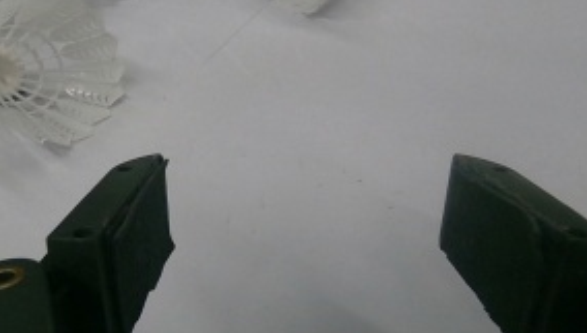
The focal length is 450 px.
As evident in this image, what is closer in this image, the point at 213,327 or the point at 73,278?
the point at 73,278

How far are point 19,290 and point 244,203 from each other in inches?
3.97

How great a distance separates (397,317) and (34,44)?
0.180 metres

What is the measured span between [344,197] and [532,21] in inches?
5.36

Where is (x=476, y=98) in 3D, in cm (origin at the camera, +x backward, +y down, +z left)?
(-18.4, -2.7, -7.3)

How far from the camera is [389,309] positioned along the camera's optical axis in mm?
128

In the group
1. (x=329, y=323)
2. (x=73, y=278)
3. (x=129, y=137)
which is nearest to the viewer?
(x=73, y=278)

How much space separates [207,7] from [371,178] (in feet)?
0.507

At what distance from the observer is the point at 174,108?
0.198 m

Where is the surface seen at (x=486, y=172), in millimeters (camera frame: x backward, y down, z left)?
(-92, 1, -39)

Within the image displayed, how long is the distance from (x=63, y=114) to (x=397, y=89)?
5.81 inches

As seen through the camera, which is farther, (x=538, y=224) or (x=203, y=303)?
(x=203, y=303)

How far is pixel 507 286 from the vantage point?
0.082 m

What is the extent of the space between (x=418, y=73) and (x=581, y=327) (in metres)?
0.141

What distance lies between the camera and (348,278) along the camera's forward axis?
13.6 centimetres

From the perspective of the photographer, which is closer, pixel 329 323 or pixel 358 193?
pixel 329 323

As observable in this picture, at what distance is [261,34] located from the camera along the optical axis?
231 millimetres

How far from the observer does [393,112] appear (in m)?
0.182

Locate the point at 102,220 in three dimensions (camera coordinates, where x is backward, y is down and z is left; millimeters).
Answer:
(-68, 8, 30)

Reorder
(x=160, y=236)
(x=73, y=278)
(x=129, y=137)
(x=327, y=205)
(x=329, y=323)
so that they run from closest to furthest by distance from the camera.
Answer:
(x=73, y=278), (x=160, y=236), (x=329, y=323), (x=327, y=205), (x=129, y=137)

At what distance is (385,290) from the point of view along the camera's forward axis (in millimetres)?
132

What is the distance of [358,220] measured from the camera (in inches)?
5.89

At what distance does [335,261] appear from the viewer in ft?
0.459
